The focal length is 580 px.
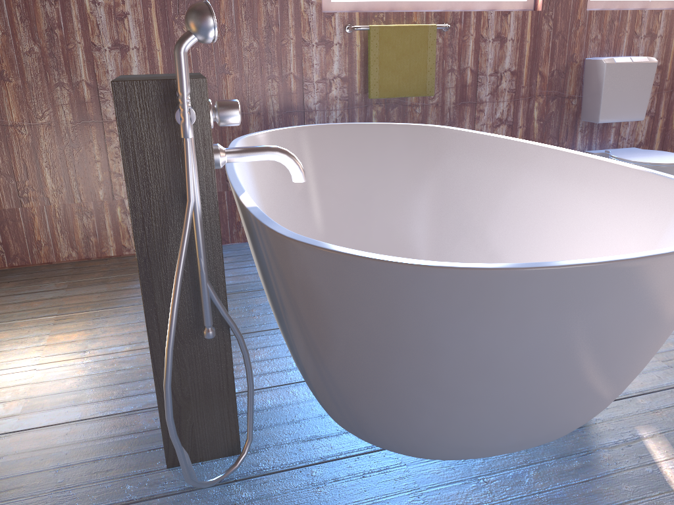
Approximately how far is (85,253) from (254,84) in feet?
4.03

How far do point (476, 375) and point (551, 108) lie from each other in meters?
2.74

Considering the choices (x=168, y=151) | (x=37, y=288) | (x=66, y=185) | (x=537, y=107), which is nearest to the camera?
(x=168, y=151)

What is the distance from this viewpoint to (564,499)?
1.36m

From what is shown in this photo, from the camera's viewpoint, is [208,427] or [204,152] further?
[208,427]

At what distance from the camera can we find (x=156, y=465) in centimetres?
150

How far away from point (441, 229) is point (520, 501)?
1.41 metres

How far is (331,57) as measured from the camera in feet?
9.92

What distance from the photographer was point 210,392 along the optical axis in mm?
1455

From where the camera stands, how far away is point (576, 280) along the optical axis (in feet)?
3.31

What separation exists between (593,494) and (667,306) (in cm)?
52

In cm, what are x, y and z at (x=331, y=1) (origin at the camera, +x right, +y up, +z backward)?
(-3, 129, -299)

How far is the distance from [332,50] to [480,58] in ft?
2.79

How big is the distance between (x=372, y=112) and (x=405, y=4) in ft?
1.93

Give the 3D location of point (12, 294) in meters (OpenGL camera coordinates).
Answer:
(-1.44, -0.19, -2.58)

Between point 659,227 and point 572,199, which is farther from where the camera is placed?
point 572,199

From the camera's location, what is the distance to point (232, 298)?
8.16 feet

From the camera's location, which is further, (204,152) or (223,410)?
(223,410)

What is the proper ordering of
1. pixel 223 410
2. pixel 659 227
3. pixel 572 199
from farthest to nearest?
pixel 572 199 > pixel 659 227 > pixel 223 410

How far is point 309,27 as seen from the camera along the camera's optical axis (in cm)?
294

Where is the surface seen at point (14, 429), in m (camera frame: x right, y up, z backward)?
(-0.92, -0.50, -1.66)

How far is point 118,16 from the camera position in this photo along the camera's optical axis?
107 inches

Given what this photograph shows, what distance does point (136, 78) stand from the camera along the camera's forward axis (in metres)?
1.24
